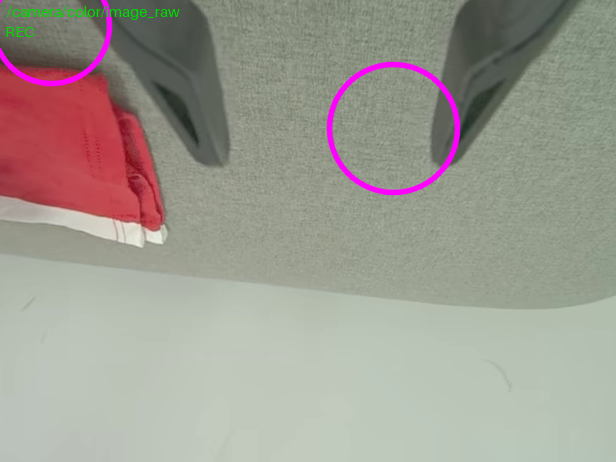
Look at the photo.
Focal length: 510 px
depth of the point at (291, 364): 59.3 centimeters
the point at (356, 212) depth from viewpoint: 30.9 centimeters
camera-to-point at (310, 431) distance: 56.2 centimeters
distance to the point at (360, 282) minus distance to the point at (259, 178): 13.7 centimeters
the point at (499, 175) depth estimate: 26.8 centimeters
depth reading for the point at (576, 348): 61.1 centimeters
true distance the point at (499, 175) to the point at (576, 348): 44.7 centimeters
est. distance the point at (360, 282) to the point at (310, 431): 22.5 centimeters
